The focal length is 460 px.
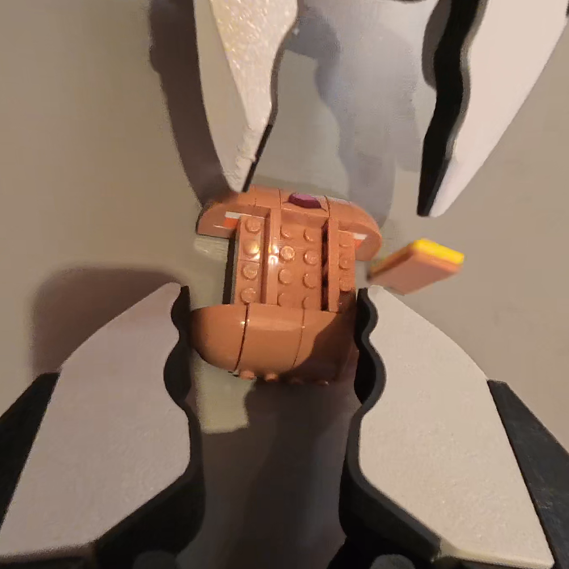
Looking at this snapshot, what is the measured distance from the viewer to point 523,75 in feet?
0.399

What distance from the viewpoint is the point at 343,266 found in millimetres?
146

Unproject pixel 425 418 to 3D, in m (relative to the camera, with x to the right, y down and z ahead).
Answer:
(0.026, 0.025, 0.082)

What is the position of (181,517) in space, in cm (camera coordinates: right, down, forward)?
(-1.6, 3.7, 6.9)

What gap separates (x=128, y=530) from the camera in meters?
0.061

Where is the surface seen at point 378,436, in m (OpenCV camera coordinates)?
(0.016, 0.027, 0.078)

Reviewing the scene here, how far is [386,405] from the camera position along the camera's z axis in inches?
3.33

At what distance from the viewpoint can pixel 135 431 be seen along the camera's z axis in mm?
77

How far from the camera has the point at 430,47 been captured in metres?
0.172

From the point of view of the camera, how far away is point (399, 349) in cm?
10.1

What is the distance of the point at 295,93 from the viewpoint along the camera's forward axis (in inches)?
7.56

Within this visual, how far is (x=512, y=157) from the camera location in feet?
0.696
